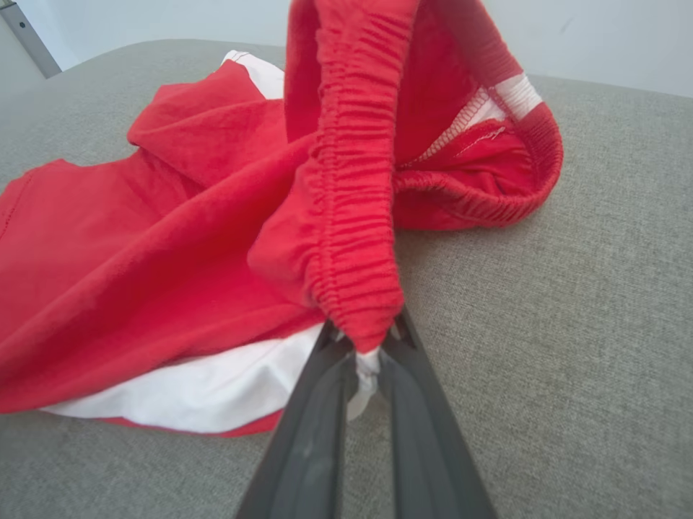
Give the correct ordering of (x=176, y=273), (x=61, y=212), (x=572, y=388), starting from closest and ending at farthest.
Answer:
(x=572, y=388) < (x=176, y=273) < (x=61, y=212)

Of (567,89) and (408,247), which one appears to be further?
(567,89)

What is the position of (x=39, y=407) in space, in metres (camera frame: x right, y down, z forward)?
(-0.114, 0.055, 0.138)

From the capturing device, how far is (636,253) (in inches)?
5.45

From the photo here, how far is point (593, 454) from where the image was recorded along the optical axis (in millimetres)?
101

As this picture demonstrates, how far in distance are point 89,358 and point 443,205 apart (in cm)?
14.9

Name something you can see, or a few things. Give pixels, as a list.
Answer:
- gathered elastic waistband [351, 238]

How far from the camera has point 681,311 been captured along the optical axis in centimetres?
12.1

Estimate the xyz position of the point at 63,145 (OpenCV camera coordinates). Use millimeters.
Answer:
(-186, -75, 246)

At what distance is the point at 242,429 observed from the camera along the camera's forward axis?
12.5 centimetres

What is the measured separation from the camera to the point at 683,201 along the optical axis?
0.15 m

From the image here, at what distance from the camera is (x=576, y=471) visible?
0.327 feet

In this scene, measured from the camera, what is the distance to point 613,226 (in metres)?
0.15

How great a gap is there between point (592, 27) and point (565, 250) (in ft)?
1.16

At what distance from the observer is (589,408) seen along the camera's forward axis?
0.356 feet

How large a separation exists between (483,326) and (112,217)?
0.18 metres

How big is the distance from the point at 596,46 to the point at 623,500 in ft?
1.44

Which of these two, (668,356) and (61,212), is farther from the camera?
(61,212)
